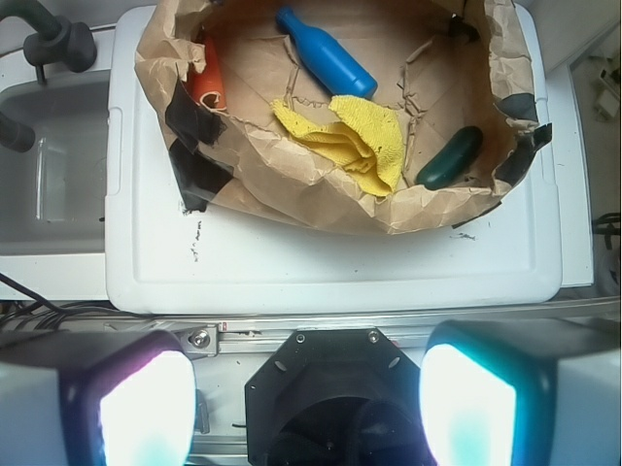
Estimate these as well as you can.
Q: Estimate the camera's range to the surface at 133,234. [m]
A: 0.287 m
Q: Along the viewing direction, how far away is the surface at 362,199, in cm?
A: 16.3 cm
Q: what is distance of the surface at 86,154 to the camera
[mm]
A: 338 mm
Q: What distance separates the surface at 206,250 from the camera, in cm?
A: 28.3 cm
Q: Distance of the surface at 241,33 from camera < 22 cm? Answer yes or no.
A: no
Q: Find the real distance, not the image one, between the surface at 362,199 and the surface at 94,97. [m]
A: 0.328 m
